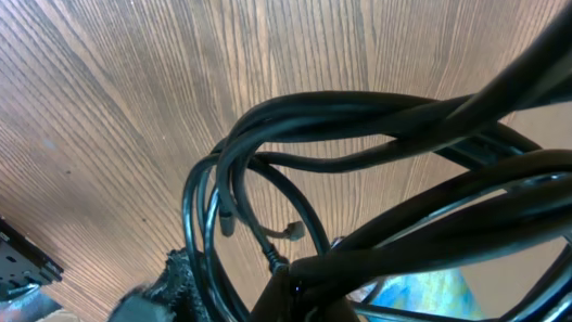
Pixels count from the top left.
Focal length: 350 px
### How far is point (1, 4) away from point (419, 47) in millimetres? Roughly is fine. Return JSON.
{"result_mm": 409}

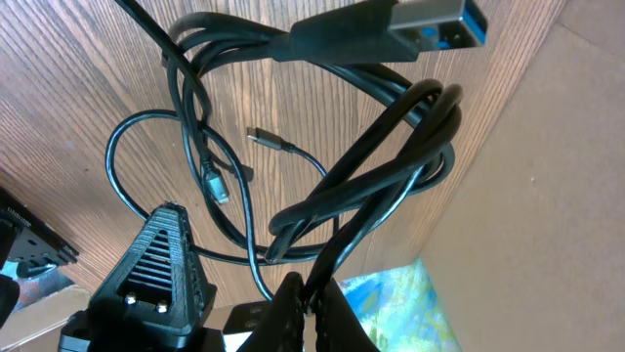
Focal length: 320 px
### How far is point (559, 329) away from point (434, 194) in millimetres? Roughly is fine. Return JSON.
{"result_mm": 306}

